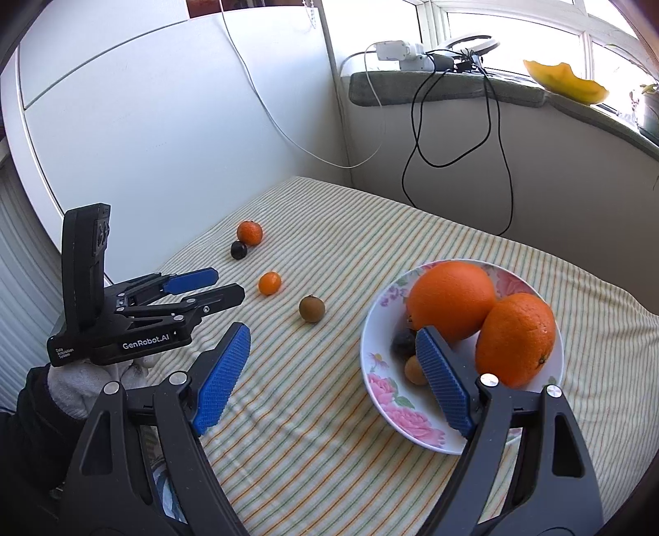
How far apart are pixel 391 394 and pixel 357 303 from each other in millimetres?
107

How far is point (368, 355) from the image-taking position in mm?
174

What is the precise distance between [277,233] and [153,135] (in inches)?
10.25

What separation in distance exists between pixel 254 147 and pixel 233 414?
43.2 cm

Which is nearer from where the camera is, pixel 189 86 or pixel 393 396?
pixel 393 396

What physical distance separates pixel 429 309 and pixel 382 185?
465mm

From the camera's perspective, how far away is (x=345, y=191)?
1.359 ft

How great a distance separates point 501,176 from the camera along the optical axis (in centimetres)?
36.9

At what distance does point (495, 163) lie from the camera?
1.190 feet

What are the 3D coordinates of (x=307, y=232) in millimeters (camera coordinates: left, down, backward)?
(32, -41, -351)

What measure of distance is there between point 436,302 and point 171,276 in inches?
9.08

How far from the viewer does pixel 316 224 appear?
361 millimetres

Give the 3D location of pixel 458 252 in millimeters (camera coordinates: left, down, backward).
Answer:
(-148, -11, -268)

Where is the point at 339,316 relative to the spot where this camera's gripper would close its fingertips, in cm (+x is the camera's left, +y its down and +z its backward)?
(-0.7, 1.7, -11.2)

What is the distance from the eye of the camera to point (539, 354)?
11.0 centimetres

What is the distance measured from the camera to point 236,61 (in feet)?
1.04

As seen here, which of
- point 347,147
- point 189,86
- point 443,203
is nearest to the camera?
point 189,86

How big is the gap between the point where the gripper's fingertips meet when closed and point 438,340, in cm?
5.6

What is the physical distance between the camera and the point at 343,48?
0.44 m

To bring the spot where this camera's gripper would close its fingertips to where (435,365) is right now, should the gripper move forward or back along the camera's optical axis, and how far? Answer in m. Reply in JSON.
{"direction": "back", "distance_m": 0.042}

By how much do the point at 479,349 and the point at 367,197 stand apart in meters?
0.30

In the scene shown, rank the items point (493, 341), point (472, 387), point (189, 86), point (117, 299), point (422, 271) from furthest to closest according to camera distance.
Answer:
1. point (189, 86)
2. point (422, 271)
3. point (117, 299)
4. point (493, 341)
5. point (472, 387)

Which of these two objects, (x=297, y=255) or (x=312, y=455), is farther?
(x=297, y=255)

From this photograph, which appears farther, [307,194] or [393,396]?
[307,194]

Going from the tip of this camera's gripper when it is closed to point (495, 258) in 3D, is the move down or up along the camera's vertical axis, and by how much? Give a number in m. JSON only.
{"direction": "up", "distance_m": 0.040}

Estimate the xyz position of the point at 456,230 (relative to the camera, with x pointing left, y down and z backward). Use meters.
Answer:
(-0.161, -0.040, -0.295)

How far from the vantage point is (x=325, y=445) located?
15.0 cm
